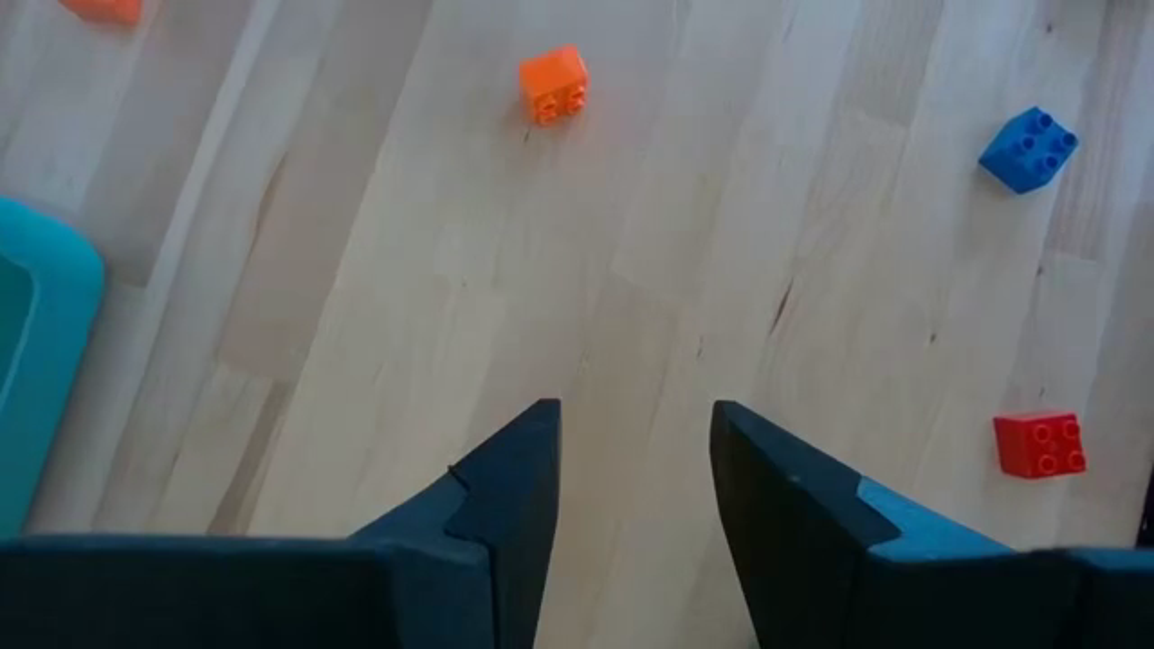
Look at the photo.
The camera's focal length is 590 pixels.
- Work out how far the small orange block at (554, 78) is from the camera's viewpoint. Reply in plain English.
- The depth of the small orange block at (554, 78) is 31.0cm.
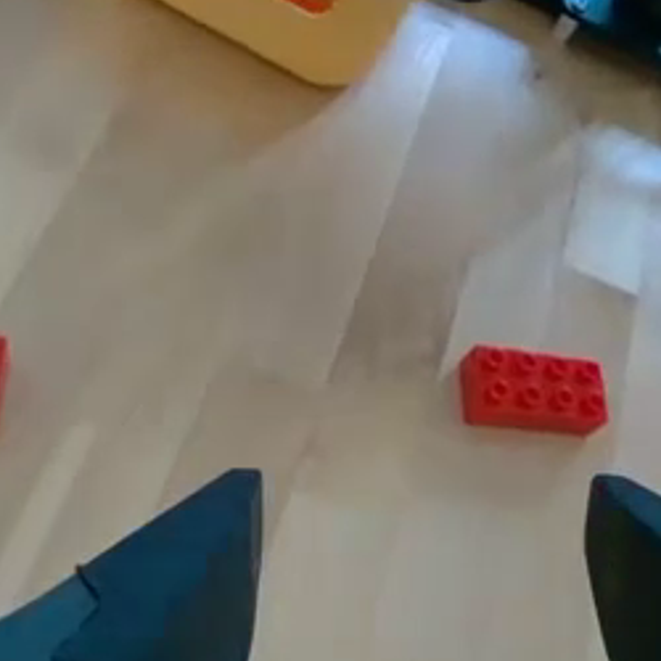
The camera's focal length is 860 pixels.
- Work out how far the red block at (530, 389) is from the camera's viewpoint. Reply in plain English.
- The depth of the red block at (530, 389) is 39.1cm.
